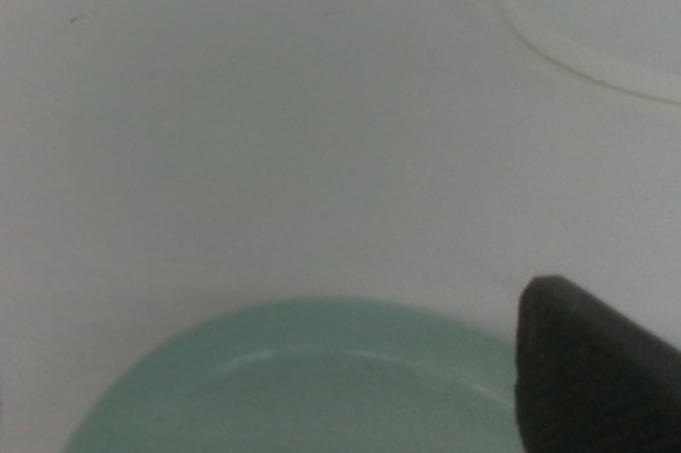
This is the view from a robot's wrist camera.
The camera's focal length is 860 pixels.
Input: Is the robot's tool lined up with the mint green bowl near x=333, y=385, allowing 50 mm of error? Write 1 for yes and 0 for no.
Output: 0
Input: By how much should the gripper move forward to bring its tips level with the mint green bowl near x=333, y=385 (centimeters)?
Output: That'd be 14.3 cm.
